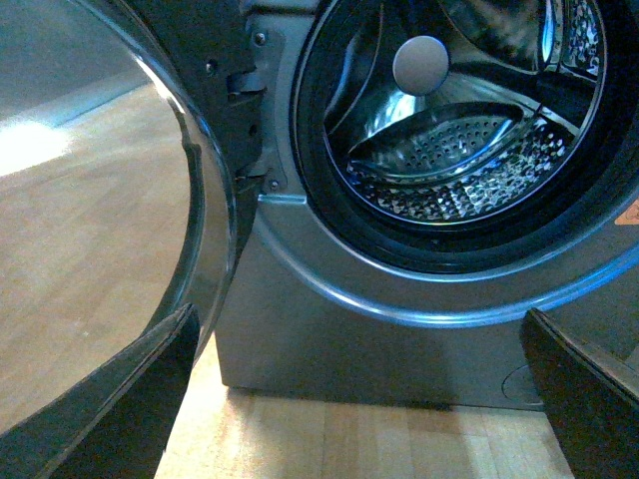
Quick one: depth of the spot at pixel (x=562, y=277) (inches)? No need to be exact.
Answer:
~19 in
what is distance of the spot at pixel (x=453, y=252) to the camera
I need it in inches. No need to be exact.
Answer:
~20 in
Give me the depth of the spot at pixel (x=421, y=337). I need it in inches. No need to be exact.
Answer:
~22 in
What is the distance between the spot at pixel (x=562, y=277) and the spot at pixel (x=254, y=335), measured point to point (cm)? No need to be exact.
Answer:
~42 cm
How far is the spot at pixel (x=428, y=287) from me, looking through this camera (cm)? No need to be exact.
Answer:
~51 cm
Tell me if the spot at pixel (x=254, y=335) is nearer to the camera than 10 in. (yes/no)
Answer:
No
